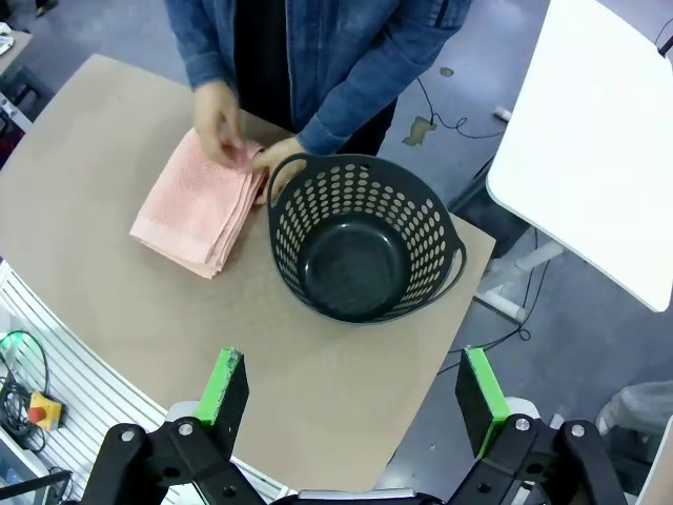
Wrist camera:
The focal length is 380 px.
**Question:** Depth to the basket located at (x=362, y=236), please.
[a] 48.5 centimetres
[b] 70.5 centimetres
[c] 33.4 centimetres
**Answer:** b

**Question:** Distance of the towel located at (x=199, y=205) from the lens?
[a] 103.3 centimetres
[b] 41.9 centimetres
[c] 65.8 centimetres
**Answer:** c

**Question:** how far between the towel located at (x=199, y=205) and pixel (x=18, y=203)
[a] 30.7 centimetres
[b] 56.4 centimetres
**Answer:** b

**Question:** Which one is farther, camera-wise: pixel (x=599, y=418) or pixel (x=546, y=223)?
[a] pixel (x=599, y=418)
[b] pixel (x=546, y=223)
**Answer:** a

